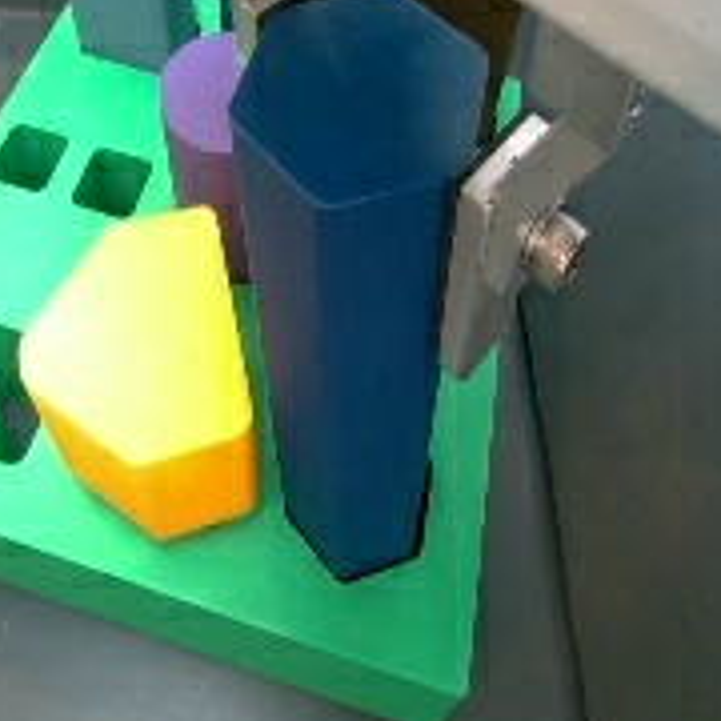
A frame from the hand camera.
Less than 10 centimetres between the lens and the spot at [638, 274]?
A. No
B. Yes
A
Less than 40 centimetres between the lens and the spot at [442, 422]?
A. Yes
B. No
A
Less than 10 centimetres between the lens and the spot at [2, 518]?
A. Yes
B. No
B
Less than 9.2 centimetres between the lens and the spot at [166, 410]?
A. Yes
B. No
B
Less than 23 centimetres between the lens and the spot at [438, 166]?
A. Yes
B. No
A
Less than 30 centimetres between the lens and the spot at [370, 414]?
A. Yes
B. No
A
